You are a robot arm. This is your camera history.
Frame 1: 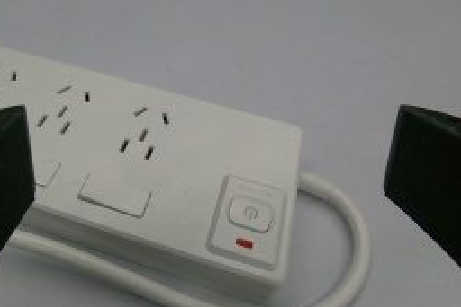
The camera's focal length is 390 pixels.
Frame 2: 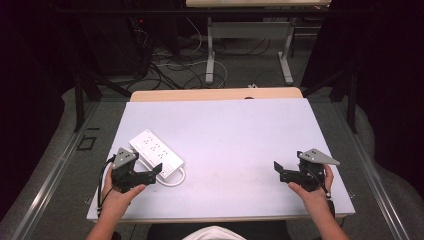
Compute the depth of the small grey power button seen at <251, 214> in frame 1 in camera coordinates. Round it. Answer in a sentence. The camera is 17 cm from the small grey power button seen at <251, 214> in frame 1.
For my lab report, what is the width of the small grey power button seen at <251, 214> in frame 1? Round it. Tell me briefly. About 2 cm, judging by the image.
